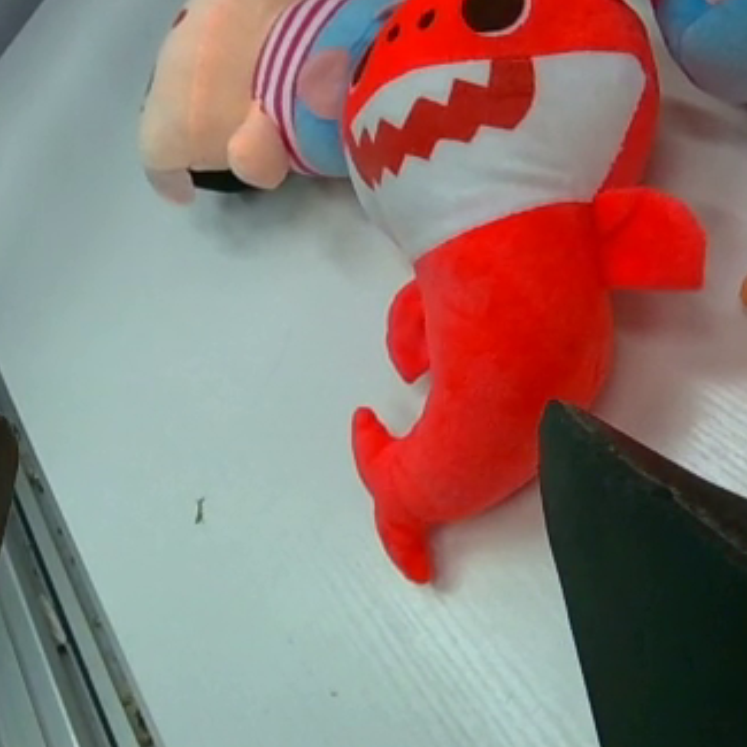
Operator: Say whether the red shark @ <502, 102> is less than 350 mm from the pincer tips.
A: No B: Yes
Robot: B
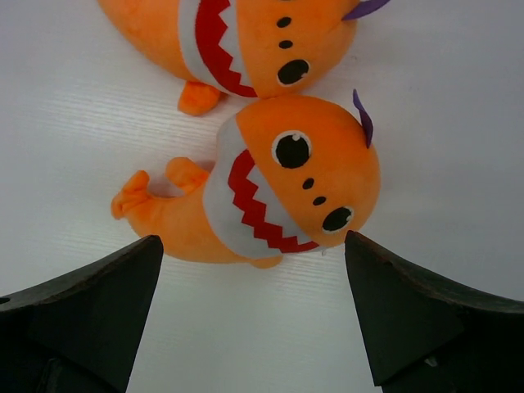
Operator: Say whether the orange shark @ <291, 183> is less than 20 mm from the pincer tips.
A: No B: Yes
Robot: A
